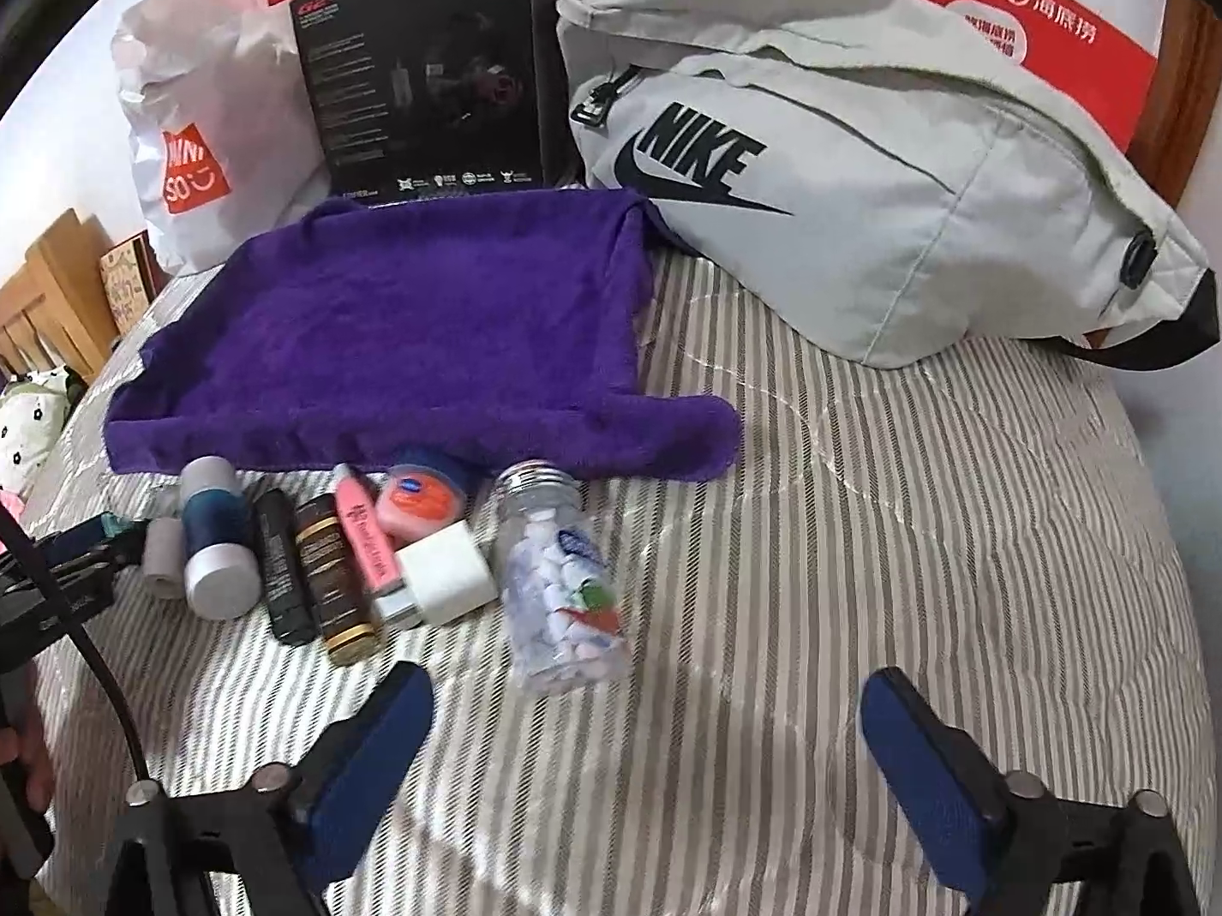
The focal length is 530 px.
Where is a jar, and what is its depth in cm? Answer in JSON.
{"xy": [566, 639], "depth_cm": 15.5}
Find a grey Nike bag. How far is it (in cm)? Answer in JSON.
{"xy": [829, 136], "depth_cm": 18.7}
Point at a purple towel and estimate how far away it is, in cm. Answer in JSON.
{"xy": [471, 330], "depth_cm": 26.5}
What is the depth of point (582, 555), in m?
0.17
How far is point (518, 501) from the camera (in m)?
0.18
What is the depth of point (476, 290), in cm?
28.4
